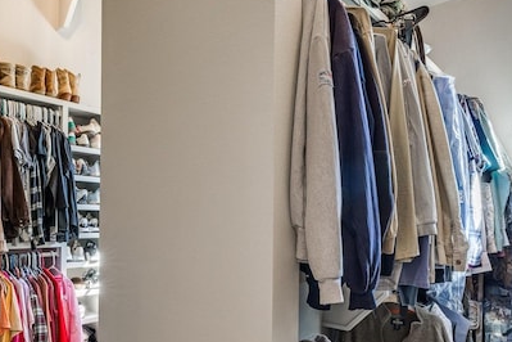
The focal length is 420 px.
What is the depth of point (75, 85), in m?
3.082
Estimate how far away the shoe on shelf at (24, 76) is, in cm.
277.1
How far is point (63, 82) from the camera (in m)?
2.984
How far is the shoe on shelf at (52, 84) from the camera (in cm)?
291.4
